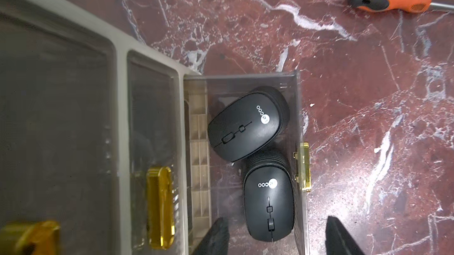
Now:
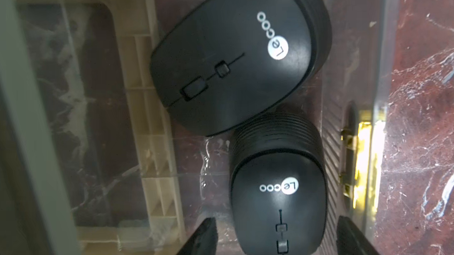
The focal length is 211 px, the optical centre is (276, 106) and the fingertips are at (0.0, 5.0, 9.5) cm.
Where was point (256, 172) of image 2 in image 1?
[256, 176]
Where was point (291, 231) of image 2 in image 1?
[275, 212]
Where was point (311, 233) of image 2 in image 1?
[286, 216]
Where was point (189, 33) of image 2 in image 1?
[228, 114]
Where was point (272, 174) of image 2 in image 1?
[264, 177]
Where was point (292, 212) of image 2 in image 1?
[275, 199]
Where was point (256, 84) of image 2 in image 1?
[256, 135]
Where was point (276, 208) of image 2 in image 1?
[266, 196]
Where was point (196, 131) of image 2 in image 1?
[227, 159]
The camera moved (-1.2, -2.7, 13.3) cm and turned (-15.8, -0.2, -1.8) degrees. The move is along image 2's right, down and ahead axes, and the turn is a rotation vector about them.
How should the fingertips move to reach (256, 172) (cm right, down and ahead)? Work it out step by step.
In image 1: (256, 176)
Lens distortion: small, but non-square pixels can throw off triangulation
Depth by eye ~ 11.1 cm
Right of the camera ~ -1.1 cm
Down from the camera ~ 3.2 cm
Offset = (right, down, depth) - fingertips = (-1.1, 3.2, 11.1) - (0.0, 5.0, 9.5) = (-1.1, -1.8, 1.6) cm
Between the fingers? no
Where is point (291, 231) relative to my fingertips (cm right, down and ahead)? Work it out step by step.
In image 1: (275, 212)
Lens distortion: small
With the camera's turn undone = (275, 212) rotated by (15.8, 0.2, 1.8) degrees = (274, 146)
Parallax in y = 146 - 231 = -85 px
Pixels from centre = 146 - 106 = 40 px
Depth = (focal length * move down - pixels from centre * move ahead) / parallax = (211 * (-2.7) - 40 * 13.3) / (-85) = (-569.7 - 532) / (-85) = -1101.7 / (-85) = 13.0 cm
Right of the camera ~ 1.0 cm
Down from the camera ~ 7.2 cm
Offset = (right, down, depth) - fingertips = (1.0, 7.2, 13.0) - (0.0, 5.0, 9.5) = (1.0, 2.2, 3.5) cm
Between the fingers? no
